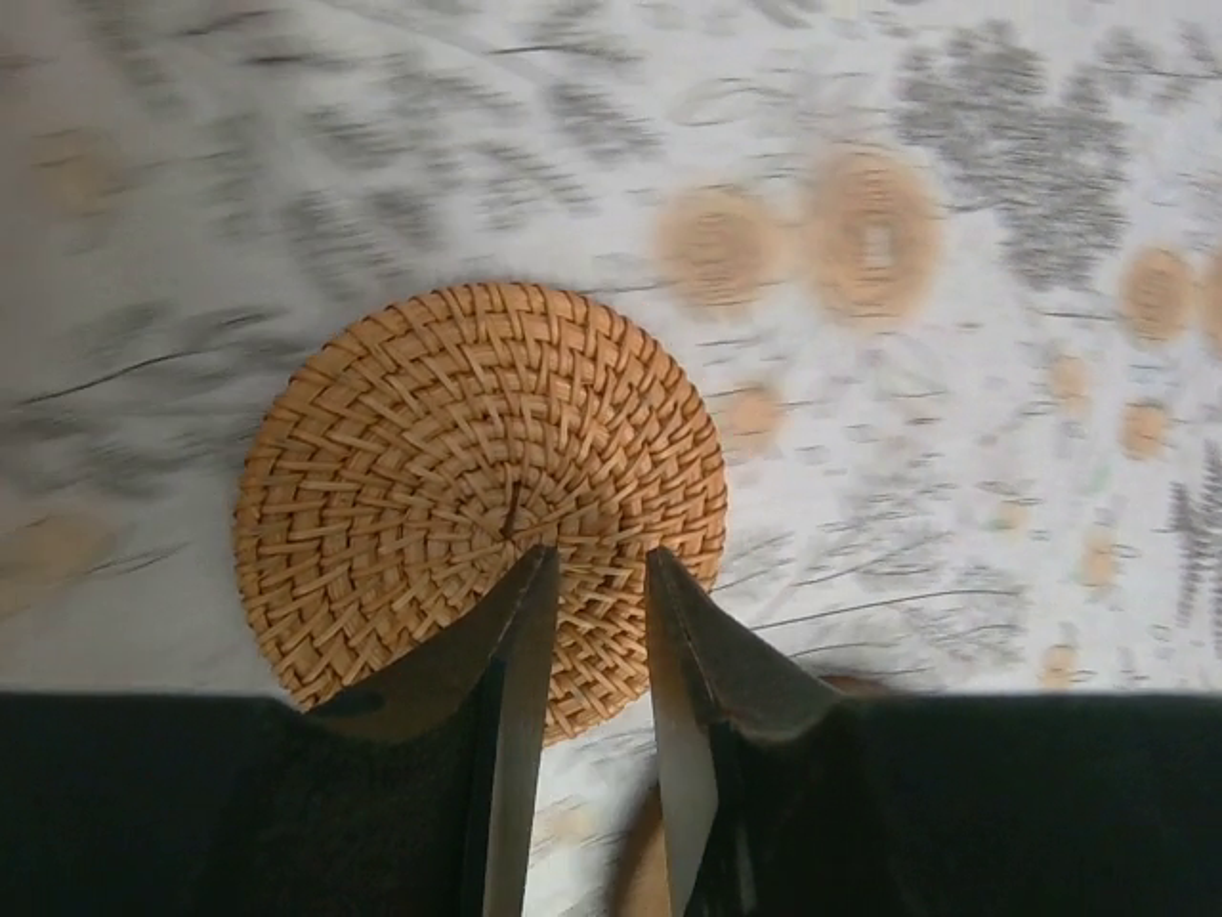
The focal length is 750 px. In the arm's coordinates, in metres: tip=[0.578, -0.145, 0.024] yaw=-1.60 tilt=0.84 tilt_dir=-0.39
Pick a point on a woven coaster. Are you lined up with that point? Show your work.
Woven coaster: at (478, 425)
Going straight down, the gripper lands at: (592, 559)
Gap right in the picture: about -0.024 m
Gap up in the picture: about 0.027 m
Picture right, in the arm's axes = (cos(yaw), sin(yaw)) = (cos(-1.60), sin(-1.60)) = (-0.029, -1.000)
Picture up, in the arm's axes = (-sin(yaw), cos(yaw)) = (1.000, -0.029)
Move = gap right * picture right + gap up * picture up = -0.024 * (-0.029, -1.000) + 0.027 * (1.000, -0.029) = (0.028, 0.023) m
Goal = tip + move = (0.578, -0.145) + (0.028, 0.023) = (0.606, -0.122) m
Length of the move = sqrt(0.028^2 + 0.023^2) = 0.036 m
Lined up (within 0.02 m)? 0.036 >= 0.02, so no
